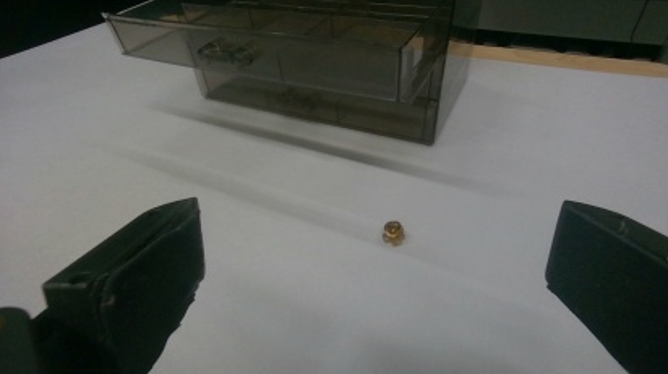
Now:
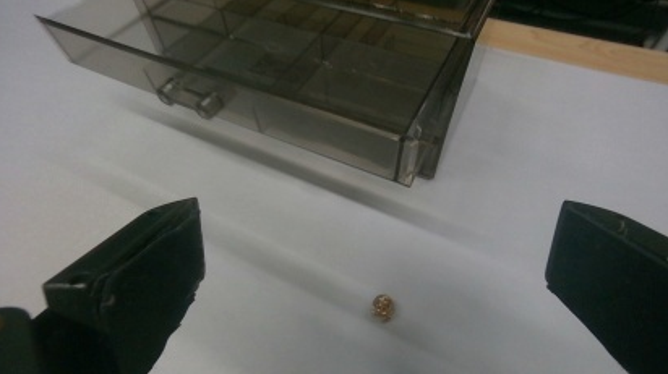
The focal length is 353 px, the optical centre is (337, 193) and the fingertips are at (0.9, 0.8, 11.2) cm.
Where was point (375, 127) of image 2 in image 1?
[378, 44]
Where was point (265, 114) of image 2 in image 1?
[286, 59]
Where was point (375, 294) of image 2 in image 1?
[385, 222]
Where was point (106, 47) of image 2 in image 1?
[158, 29]
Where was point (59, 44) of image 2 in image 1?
[118, 39]
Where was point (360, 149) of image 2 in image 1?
[367, 72]
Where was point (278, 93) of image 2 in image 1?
[297, 39]
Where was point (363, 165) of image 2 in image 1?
[369, 91]
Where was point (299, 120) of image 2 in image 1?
[315, 57]
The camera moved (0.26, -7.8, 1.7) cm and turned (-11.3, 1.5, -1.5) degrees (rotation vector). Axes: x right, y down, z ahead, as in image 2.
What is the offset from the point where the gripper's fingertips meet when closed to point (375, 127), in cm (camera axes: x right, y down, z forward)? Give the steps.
In image 1: (378, 44)
Lens distortion: small
Without the rotation = (378, 44) rotated by (11.3, -1.5, 1.5) degrees = (378, -45)
Parallax in y = -45 - 127 = -172 px
Pixels from centre = -45 - 193 = -238 px
Depth = (focal length * move down - pixels from centre * move ahead) / parallax = (353 * (-7.8) - (-238) * 1.7) / (-172) = (-2753.4 - (-404.6)) / (-172) = -2348.8 / (-172) = 13.7 cm
Right of the camera = (x - centre x) * depth / focal length = (375 - 337) * 13.7 / 353 = 1.5 cm
Down from the camera = (y - centre y) * depth / focal length = (127 - 193) * 13.7 / 353 = -2.6 cm
Offset = (right, down, depth) - fingertips = (1.5, -2.6, 13.7) - (0.9, 0.8, 11.2) = (0.6, -3.4, 2.5) cm
Would closing now pinch that exact spot? no
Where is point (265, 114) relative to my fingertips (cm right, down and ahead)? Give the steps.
In image 1: (286, 59)
Lens distortion: small
Without the rotation = (286, 59) rotated by (11.3, -1.5, 1.5) degrees = (276, -31)
Parallax in y = -31 - 114 = -145 px
Pixels from centre = -31 - 193 = -224 px
Depth = (focal length * move down - pixels from centre * move ahead) / parallax = (353 * (-7.8) - (-224) * 1.7) / (-145) = (-2753.4 - (-380.8)) / (-145) = -2372.6 / (-145) = 16.4 cm
Right of the camera = (x - centre x) * depth / focal length = (265 - 337) * 16.4 / 353 = -3.3 cm
Down from the camera = (y - centre y) * depth / focal length = (114 - 193) * 16.4 / 353 = -3.7 cm
Offset = (right, down, depth) - fingertips = (-3.3, -3.7, 16.4) - (0.9, 0.8, 11.2) = (-4.2, -4.5, 5.2) cm
Would closing now pinch that exact spot? no
